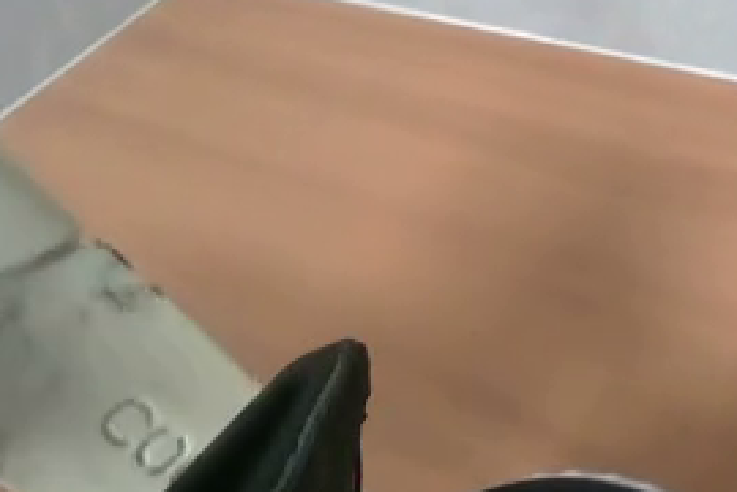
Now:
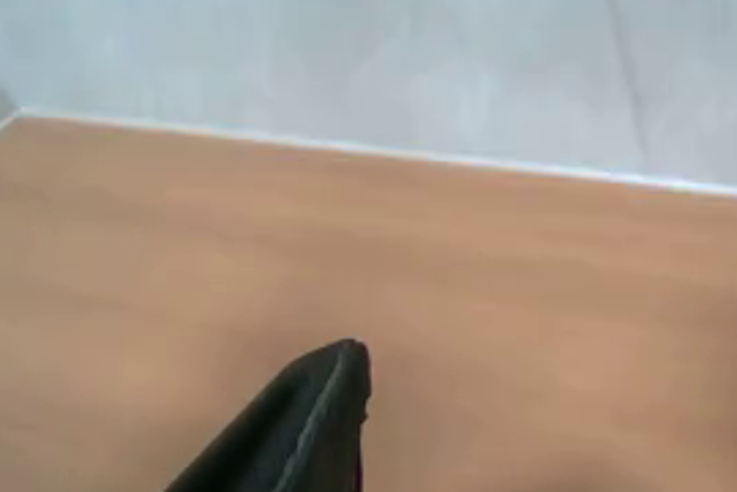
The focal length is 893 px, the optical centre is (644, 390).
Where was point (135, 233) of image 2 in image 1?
[305, 104]
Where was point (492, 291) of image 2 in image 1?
[665, 198]
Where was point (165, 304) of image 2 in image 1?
[333, 178]
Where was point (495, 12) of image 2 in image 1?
out of view
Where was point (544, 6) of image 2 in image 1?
out of view
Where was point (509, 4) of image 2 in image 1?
out of view
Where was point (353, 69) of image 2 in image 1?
out of view
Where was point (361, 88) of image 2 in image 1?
out of view
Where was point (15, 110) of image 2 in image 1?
out of view
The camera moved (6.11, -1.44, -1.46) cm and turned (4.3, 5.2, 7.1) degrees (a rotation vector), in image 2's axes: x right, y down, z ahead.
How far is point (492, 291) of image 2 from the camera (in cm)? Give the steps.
In image 1: (665, 198)
Lens distortion: small
Corrected for the turn = (665, 198) rotated by (-4.3, -5.2, -7.1) degrees = (565, 270)
Shift in x = 565 - 492 = 73 px
Pixels from centre = 565 - 644 = -79 px
Depth = (focal length * move right - pixels from centre * move ahead) / shift = (893 * 6.11 - (-79) * (-1.46)) / 73 = (5456.23 - 115.34) / 73 = 5340.89 / 73 = 73.2 cm
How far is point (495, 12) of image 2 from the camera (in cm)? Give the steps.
In image 1: out of view, so can't triangulate
Depth by eye: about 64.5 cm
